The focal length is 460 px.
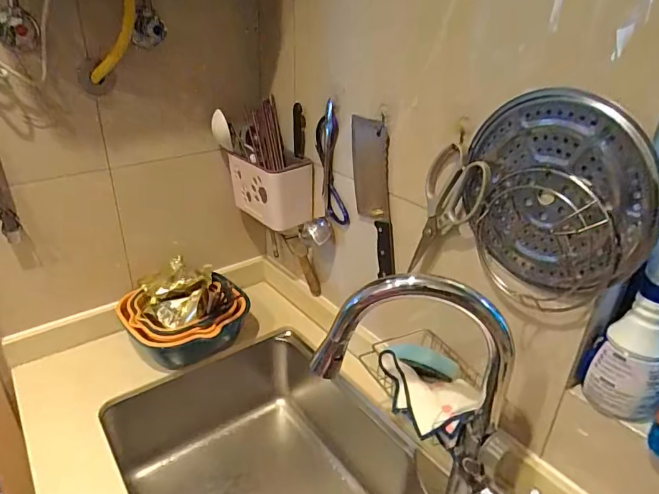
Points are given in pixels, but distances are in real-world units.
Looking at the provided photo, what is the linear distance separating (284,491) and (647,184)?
31.42 inches

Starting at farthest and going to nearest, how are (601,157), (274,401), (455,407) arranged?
(274,401) > (455,407) > (601,157)

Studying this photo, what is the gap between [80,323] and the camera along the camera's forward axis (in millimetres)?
914

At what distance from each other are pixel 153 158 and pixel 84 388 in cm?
51.3

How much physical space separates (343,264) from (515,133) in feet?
1.462

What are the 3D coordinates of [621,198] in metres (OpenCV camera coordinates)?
(0.294, -0.049, 0.487)

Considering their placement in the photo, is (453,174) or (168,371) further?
(168,371)

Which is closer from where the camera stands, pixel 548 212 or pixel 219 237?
pixel 548 212

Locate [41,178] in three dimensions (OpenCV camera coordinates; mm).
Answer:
(-528, -125, 796)

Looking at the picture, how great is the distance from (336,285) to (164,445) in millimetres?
482

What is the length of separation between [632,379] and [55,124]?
0.945 m

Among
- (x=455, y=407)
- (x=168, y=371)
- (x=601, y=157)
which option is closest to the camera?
(x=601, y=157)

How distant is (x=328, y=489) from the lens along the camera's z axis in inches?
34.92

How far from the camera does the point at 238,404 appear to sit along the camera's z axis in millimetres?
991

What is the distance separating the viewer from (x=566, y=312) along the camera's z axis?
1.858 feet

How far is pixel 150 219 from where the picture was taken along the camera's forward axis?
1.085 metres

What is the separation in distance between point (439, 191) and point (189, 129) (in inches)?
22.99

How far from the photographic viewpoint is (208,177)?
40.53 inches

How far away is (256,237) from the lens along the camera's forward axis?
44.04 inches

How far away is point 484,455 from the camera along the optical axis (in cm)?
58.0

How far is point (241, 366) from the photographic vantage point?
3.397 feet

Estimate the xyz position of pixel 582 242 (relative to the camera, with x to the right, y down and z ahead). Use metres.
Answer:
(0.280, -0.005, 0.534)

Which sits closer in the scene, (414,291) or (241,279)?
(414,291)
